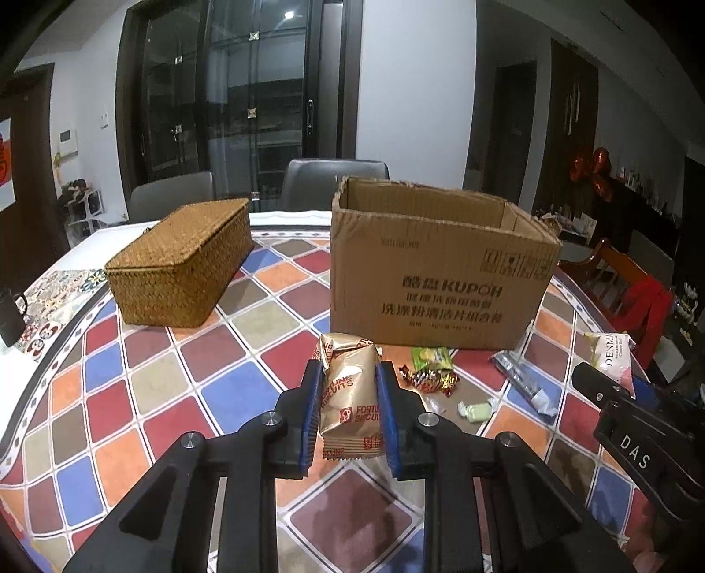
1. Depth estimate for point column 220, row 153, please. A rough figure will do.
Maybe 133 centimeters.
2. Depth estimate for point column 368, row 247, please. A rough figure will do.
Maybe 23 centimeters.
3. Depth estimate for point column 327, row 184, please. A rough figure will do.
Maybe 89 centimeters.
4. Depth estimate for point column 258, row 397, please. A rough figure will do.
Maybe 24 centimeters.
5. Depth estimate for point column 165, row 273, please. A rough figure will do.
Maybe 26 centimeters.
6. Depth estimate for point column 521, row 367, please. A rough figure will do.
Maybe 26 centimeters.
